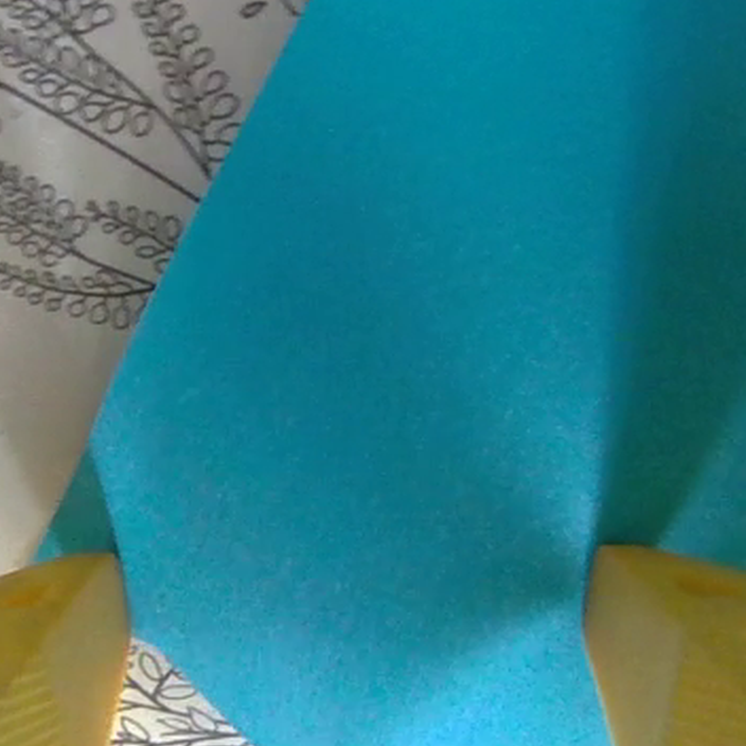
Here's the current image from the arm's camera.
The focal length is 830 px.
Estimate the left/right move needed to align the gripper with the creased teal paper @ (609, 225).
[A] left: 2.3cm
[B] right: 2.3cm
[B]
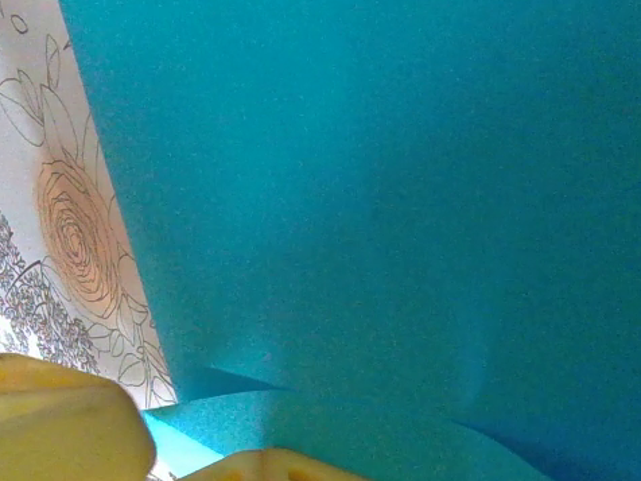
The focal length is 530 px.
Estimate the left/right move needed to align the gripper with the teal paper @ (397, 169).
right: 1.4cm
